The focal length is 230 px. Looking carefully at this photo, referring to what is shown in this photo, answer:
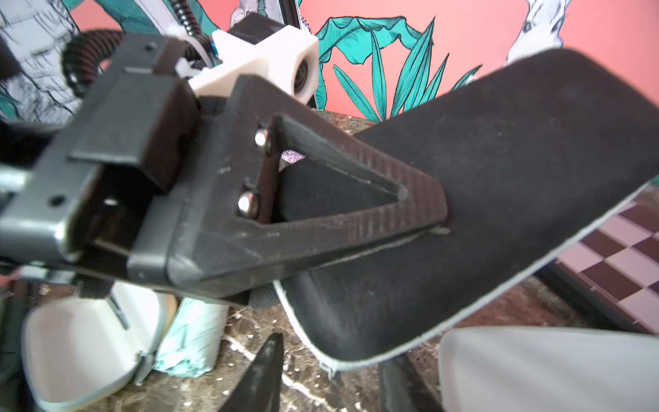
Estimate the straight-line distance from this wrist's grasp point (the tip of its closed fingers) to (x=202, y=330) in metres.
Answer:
0.228

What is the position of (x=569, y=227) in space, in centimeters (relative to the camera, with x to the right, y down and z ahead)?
(8.9, 0.5, 8.4)

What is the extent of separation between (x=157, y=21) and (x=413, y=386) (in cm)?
62.8

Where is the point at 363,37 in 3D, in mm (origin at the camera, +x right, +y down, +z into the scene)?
(86, -368, 523)

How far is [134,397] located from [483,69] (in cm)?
67.4

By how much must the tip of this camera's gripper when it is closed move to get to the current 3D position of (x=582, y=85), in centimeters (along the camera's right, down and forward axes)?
(12.0, -10.6, 1.3)

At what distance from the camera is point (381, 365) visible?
0.238ft

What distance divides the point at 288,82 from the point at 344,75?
1.884 feet

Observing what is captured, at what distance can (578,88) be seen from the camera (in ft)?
0.354

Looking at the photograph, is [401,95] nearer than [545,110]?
No

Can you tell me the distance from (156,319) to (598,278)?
1.600ft

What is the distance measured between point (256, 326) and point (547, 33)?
1.853 feet

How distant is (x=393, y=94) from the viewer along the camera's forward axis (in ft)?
1.791

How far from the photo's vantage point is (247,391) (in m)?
0.063

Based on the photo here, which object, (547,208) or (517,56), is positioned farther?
(517,56)

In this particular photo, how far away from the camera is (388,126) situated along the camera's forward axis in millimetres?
108

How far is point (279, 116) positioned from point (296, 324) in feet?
0.199

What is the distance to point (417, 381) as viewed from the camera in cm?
6.2

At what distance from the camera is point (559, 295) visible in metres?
0.242

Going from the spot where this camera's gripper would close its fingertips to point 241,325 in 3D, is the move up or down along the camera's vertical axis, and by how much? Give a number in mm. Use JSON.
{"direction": "down", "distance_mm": 81}

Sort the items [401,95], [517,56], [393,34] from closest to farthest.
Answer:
1. [517,56]
2. [393,34]
3. [401,95]

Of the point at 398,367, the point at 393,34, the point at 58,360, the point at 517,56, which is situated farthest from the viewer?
the point at 393,34

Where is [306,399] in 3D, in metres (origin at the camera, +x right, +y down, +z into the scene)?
(-0.020, 0.172, 0.226)

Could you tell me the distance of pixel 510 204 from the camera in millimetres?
87

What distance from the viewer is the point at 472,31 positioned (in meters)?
0.398

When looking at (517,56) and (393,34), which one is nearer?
(517,56)

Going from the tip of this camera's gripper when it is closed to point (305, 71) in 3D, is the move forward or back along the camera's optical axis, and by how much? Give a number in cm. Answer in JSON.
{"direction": "forward", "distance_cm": 2.8}
